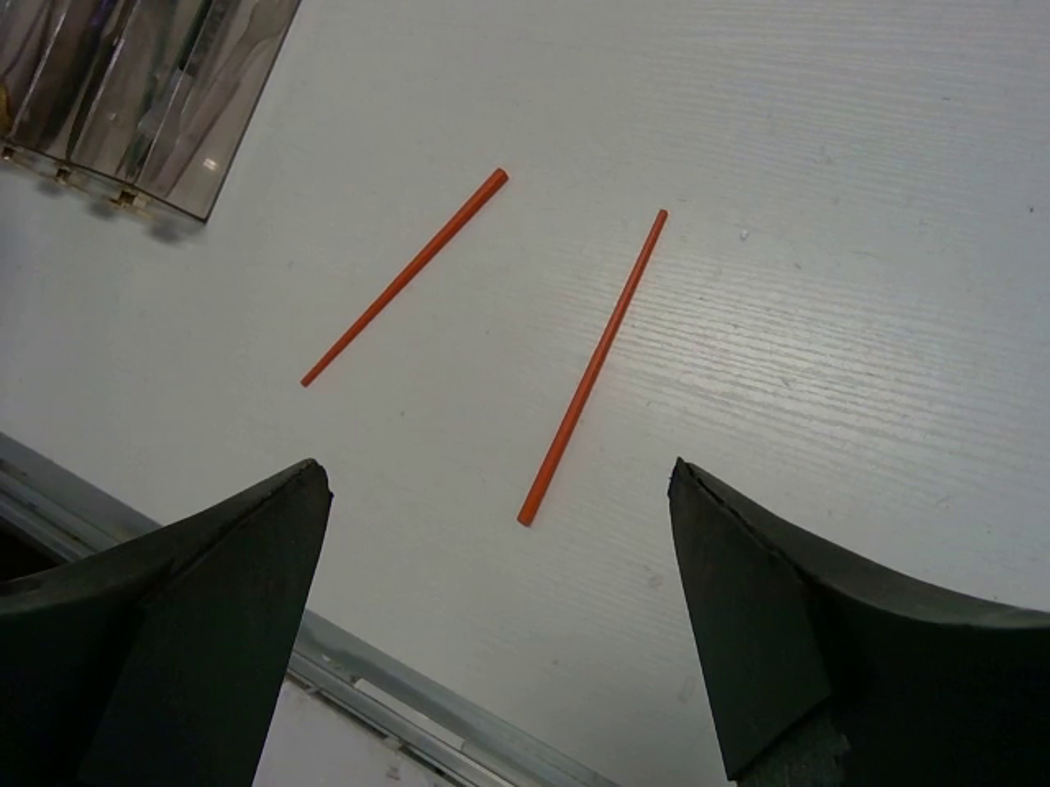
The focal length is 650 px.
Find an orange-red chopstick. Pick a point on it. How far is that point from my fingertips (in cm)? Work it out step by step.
Where the fingertips would meet: at (498, 475), depth ≈ 14.9 cm
Orange-red chopstick: at (497, 179), depth ≈ 39.0 cm
Ahead = object depth - fingertip depth = 39.0 - 14.9 = 24.1 cm
Right of the fingertips ≈ -1.0 cm
Down from the fingertips ≈ -15.3 cm
Straight-line distance = √(ahead² + right² + down²) = √(24.1² + (-1.0)² + (-15.3)²) = 28.6 cm
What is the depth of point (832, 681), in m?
0.071
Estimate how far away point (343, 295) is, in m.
0.423
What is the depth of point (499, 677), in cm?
34.5
